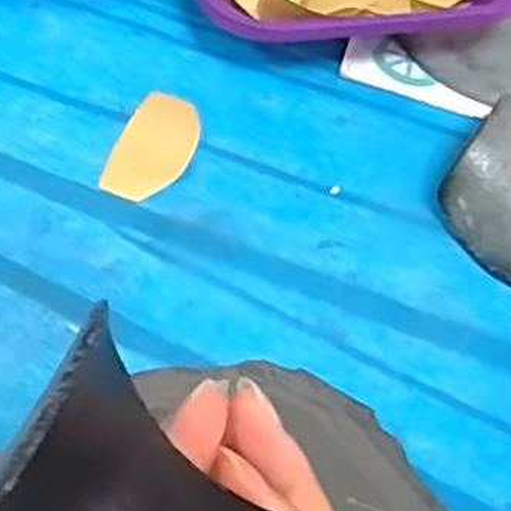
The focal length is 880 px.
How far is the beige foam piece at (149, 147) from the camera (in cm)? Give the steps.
Opposite edges: (178, 98), (127, 200)
Real size ≈ 5.7 cm
Size in the image = √((178 - 127)² + (200 - 98)²) = 114 px
Distance from the camera = focal length × real size / size in the image = 880 × 5.7 / 114 = 44.0 cm
